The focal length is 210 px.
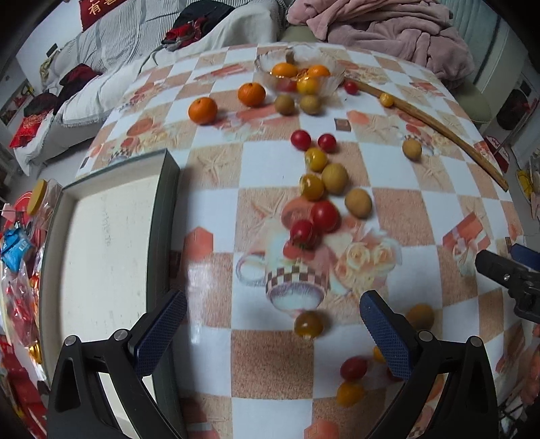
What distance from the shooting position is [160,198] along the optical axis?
0.17m

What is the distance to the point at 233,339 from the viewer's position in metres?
0.15

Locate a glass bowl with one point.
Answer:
(329, 85)

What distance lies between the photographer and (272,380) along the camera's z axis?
13.5 cm

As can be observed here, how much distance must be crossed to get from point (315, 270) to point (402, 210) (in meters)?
0.11

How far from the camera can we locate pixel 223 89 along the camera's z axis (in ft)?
0.90

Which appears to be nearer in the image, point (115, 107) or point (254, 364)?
point (254, 364)

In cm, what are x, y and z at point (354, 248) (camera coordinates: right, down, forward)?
(7.2, 1.5, 17.1)

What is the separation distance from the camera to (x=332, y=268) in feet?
0.54

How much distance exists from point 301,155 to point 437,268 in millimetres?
185

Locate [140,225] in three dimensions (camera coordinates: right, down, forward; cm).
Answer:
(-13.8, -0.6, 18.7)

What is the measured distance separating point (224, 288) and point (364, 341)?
4.90 inches

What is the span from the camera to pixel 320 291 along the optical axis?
6.28 inches

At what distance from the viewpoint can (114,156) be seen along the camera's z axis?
23.9 centimetres

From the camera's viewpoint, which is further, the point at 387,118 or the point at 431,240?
the point at 387,118

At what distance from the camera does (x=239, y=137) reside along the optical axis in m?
0.23

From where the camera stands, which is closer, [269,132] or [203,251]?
[203,251]

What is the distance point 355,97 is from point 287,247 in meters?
0.26

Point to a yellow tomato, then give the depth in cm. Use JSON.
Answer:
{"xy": [307, 325], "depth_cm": 13.5}
